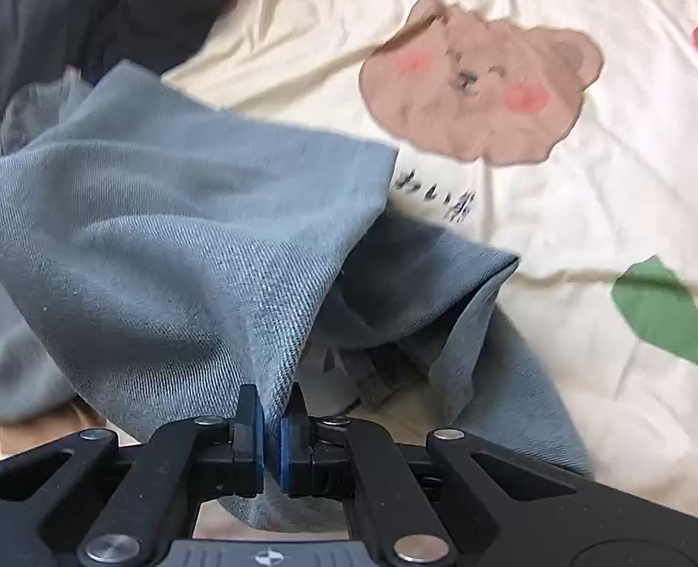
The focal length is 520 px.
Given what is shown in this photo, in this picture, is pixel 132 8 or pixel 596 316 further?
pixel 132 8

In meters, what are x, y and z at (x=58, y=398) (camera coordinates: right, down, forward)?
(-0.226, 0.094, 0.360)

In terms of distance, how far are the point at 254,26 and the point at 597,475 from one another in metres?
0.555

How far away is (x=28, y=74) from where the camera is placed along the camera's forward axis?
583mm

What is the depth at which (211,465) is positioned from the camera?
0.083 m

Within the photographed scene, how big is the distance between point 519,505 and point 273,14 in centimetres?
61.0

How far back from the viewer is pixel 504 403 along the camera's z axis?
9.99 inches

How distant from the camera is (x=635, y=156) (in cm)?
33.0

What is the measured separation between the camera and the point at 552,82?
1.256 feet

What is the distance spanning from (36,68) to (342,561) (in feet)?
2.490

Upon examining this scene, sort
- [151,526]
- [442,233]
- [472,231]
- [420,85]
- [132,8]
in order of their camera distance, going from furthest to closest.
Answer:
[132,8]
[420,85]
[472,231]
[442,233]
[151,526]

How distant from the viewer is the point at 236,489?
0.282ft

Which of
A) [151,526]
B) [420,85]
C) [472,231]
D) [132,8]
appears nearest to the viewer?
[151,526]

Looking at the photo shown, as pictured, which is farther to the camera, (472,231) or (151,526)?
(472,231)

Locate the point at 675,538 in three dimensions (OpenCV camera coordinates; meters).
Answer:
(0.046, 0.035, 0.055)

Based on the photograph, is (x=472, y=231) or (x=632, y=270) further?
(x=472, y=231)

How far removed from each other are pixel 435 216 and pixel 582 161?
117 millimetres

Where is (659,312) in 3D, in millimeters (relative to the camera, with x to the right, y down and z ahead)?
(191, 18, 278)

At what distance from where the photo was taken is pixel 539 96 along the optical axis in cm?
38.1

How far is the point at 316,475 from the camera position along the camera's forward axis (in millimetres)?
90

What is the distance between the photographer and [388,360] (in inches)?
12.16

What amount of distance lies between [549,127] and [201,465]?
367 millimetres
